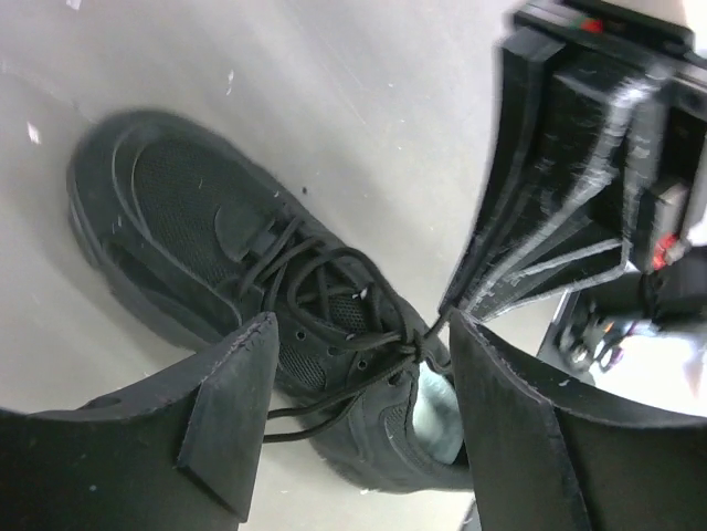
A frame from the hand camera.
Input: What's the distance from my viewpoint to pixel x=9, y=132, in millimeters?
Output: 199
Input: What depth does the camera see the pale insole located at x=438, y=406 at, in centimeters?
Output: 28.0
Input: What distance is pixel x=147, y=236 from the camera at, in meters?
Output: 0.176
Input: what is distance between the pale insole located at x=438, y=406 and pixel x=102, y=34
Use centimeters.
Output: 28.9
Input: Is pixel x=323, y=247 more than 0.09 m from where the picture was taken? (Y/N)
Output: Y
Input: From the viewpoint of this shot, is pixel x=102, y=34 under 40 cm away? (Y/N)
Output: Y
